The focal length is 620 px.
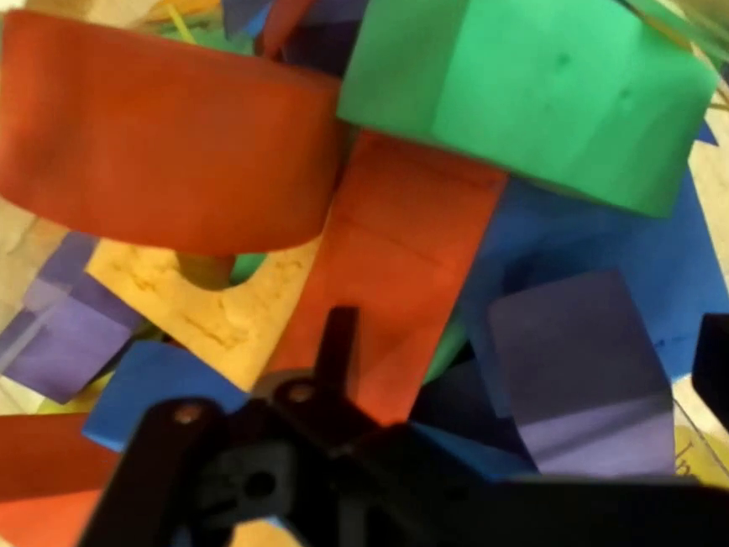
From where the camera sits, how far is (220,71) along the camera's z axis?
0.119m

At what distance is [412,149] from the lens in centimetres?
14.5

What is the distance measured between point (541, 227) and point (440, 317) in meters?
0.042

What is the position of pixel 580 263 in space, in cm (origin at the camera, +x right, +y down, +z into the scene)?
(6.0, -0.3, 16.7)

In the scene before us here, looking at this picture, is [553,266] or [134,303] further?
[134,303]

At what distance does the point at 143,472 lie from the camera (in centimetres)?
9.4

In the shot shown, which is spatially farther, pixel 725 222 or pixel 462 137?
pixel 725 222

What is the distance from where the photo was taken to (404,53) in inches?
4.53

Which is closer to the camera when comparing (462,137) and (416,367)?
(462,137)

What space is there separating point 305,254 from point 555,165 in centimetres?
8.3

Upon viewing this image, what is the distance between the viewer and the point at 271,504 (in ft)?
0.378

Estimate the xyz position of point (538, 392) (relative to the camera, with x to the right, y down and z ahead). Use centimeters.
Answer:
(4.2, 2.9, 14.6)

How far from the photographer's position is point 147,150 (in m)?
0.121

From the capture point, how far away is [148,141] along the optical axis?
121mm

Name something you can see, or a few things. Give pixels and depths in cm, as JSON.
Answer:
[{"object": "green block", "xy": [543, 90], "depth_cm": 11.7}, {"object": "purple block", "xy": [584, 357], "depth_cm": 14.7}]

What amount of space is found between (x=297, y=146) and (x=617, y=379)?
91mm

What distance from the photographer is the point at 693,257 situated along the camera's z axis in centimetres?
16.3

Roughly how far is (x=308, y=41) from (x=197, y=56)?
6.0 centimetres
